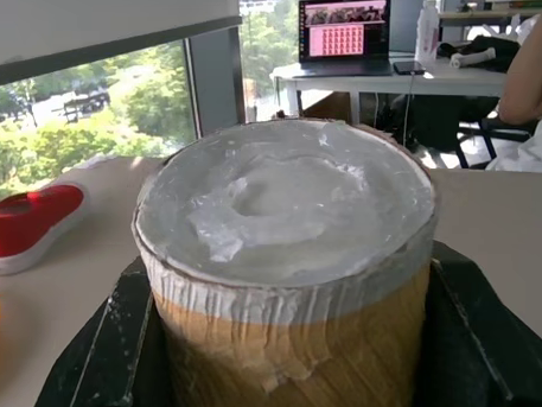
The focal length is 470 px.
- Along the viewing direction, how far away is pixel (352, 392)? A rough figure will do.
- It's about 6 centimeters away.
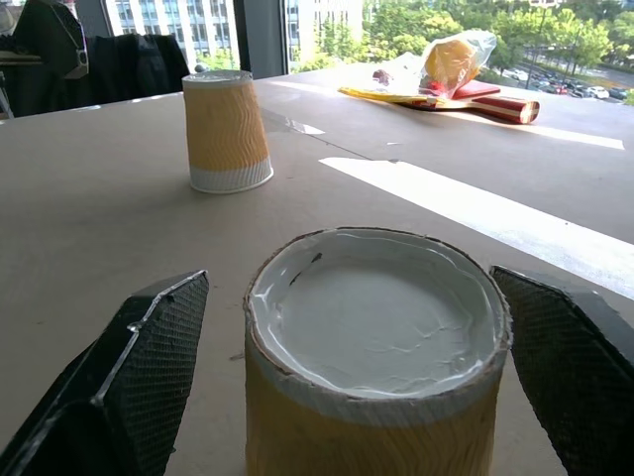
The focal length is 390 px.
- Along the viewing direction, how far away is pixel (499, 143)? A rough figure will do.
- It's about 41 centimeters away.
